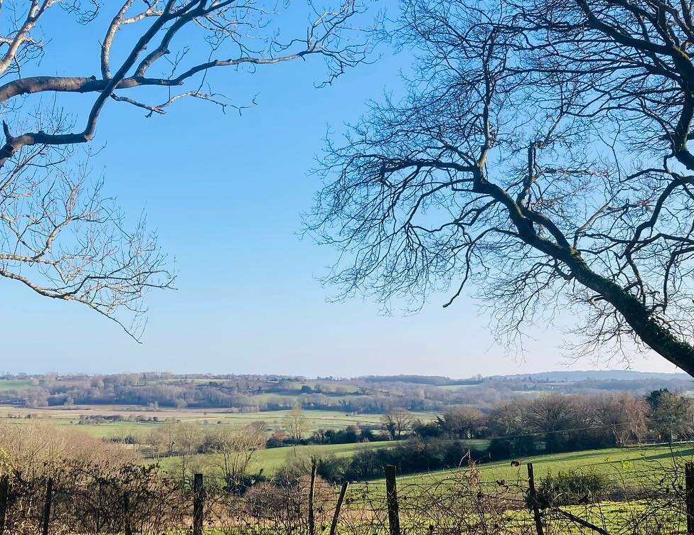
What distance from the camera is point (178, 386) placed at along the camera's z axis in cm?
7574

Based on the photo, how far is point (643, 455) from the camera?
41.3 feet

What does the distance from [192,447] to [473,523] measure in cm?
1528

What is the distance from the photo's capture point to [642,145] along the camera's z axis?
13.0m

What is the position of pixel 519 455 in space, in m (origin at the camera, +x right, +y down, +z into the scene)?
(7.16, 7.82, 27.54)

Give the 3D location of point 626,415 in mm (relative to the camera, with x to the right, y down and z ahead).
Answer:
(12604, 6685, 29972)

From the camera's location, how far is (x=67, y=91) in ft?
30.8

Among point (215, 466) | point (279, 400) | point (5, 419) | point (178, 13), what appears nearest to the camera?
point (178, 13)

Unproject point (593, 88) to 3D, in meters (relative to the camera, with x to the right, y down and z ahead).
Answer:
(4.14, -3.02, 10.82)

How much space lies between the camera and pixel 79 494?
400 inches

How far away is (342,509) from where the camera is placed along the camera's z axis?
10453 mm

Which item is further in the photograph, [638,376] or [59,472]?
[638,376]

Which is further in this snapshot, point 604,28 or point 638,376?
point 638,376

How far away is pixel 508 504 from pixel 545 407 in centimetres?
2513

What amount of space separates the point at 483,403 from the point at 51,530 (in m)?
48.2

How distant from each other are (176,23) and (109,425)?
40946 millimetres

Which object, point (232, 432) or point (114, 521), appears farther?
point (232, 432)

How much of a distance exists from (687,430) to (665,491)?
216 inches

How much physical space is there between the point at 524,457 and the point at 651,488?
18.6 meters

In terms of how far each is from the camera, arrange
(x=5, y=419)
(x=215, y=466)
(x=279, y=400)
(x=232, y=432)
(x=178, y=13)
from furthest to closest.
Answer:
1. (x=279, y=400)
2. (x=5, y=419)
3. (x=232, y=432)
4. (x=215, y=466)
5. (x=178, y=13)

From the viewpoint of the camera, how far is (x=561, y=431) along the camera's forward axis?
29.5 metres

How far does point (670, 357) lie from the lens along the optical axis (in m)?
10.4

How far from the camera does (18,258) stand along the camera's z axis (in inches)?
450
